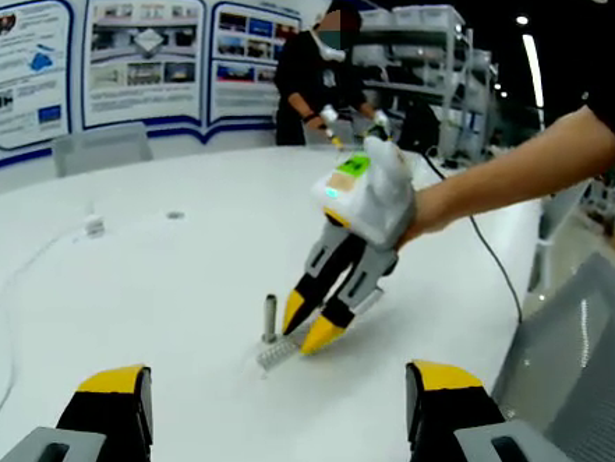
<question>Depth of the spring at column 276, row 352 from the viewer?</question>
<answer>27.4cm</answer>
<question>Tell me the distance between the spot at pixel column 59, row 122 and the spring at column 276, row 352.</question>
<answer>214.5cm</answer>
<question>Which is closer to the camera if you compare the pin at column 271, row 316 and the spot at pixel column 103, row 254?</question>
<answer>the pin at column 271, row 316</answer>
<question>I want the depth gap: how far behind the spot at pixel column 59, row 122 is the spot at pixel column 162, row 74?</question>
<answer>41.5cm</answer>
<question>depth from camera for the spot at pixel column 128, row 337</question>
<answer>26.2cm</answer>
